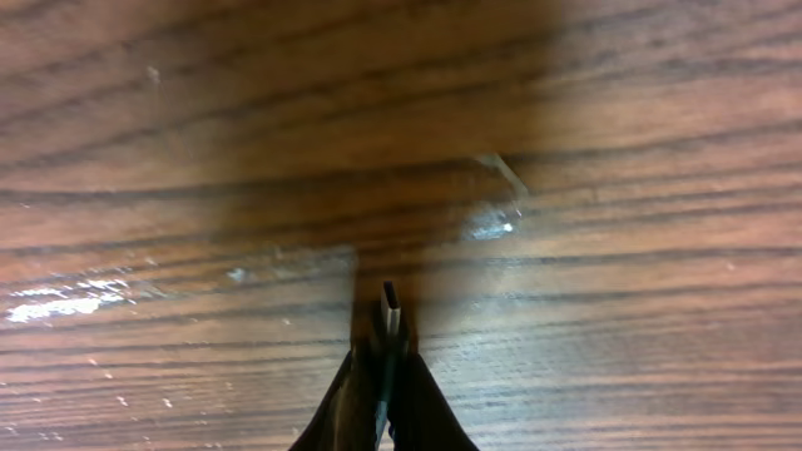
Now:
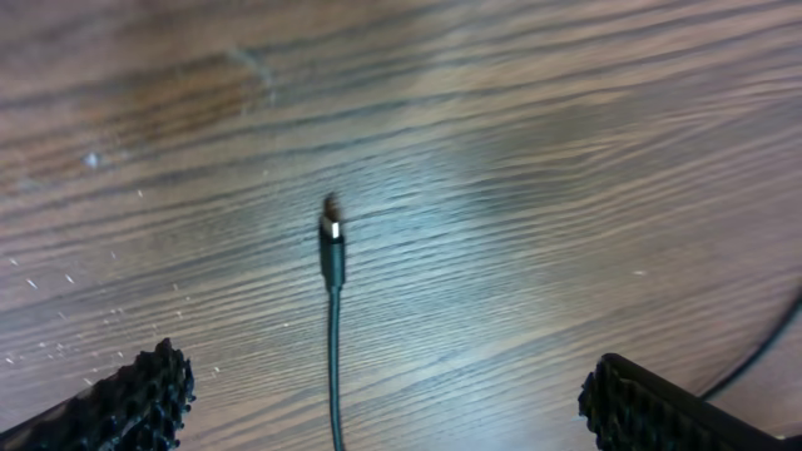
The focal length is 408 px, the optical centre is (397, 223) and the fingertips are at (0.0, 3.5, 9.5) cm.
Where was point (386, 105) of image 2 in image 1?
[685, 253]
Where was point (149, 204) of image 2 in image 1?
[294, 336]
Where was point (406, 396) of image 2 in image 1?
out of view
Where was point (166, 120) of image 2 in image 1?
[353, 237]
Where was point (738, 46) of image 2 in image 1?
out of view
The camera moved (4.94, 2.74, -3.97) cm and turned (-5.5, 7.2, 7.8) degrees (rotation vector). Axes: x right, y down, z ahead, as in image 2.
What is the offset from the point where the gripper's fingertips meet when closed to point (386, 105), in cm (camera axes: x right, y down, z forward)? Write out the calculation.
Match in image 1: (685, 253)
Lens distortion: small
With the camera's turn undone = (685, 253) rotated by (5.5, -7.2, -7.8) degrees = (613, 180)
Disparity in x = 613 - 386 = 227 px
Pixels from centre = 613 - 397 = 216 px
Depth = (focal length * move right - pixels from centre * move ahead) / disparity = (408 * 4.94 - 216 * (-3.97)) / 227 = (2015.52 - (-857.52)) / 227 = 2873.04 / 227 = 12.7 cm
Right of the camera = (x - centre x) * depth / focal length = (386 - 397) * 12.7 / 408 = -0.3 cm
Down from the camera = (y - centre y) * depth / focal length = (105 - 223) * 12.7 / 408 = -3.7 cm
From the fingertips = (right, down, depth) - fingertips = (-0.3, -3.7, 12.7) - (0.0, 3.5, 9.5) = (-0.3, -7.2, 3.2) cm
Would the fingertips close on that exact spot? no
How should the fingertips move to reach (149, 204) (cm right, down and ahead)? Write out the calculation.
Match in image 1: (294, 336)
Lens distortion: small
With the camera's turn undone = (294, 336) rotated by (5.5, -7.2, -7.8) degrees = (255, 315)
Disparity in y = 315 - 204 = 111 px
Pixels from centre = 315 - 223 = 92 px
Depth = (focal length * move down - pixels from centre * move ahead) / disparity = (408 * 2.74 - 92 * (-3.97)) / 111 = (1117.92 - (-365.24)) / 111 = 1483.16 / 111 = 13.4 cm
Right of the camera = (x - centre x) * depth / focal length = (149 - 397) * 13.4 / 408 = -8.1 cm
Down from the camera = (y - centre y) * depth / focal length = (204 - 223) * 13.4 / 408 = -0.6 cm
From the fingertips = (right, down, depth) - fingertips = (-8.1, -0.6, 13.4) - (0.0, 3.5, 9.5) = (-8.1, -4.1, 3.9) cm
Would the fingertips close on that exact spot? no
